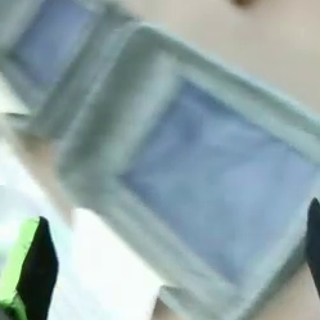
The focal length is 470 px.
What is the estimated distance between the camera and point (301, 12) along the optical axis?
1.784ft

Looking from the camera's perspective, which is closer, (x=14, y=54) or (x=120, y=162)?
(x=120, y=162)

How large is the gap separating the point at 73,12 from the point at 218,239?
0.447 metres

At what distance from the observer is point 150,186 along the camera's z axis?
1.882 feet

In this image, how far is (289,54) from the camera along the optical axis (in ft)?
1.763

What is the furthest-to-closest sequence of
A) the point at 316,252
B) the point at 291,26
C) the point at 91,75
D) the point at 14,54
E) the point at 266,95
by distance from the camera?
the point at 14,54, the point at 91,75, the point at 291,26, the point at 266,95, the point at 316,252

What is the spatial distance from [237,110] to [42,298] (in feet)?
1.432

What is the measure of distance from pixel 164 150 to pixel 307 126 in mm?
197

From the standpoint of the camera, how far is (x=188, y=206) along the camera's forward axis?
1.788ft

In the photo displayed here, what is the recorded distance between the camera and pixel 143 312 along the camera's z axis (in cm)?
47.7

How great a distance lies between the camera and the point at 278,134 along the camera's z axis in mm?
501

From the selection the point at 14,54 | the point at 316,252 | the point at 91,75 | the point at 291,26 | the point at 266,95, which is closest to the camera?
the point at 316,252

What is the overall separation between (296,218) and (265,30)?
9.48 inches

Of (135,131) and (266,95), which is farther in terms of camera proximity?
(135,131)

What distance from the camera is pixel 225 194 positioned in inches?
20.69

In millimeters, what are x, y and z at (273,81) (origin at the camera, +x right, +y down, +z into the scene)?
(134, -91, 540)

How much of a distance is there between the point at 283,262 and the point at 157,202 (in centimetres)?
20.6

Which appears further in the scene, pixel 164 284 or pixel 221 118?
pixel 221 118

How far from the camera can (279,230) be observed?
482 millimetres

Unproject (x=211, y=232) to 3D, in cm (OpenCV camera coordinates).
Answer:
(5.7, 8.1, 52.3)

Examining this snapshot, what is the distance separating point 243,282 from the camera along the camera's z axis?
0.487 m

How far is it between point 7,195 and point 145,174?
17.35 inches

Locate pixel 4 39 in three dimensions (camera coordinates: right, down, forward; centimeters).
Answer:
(-28.3, -21.4, 79.8)
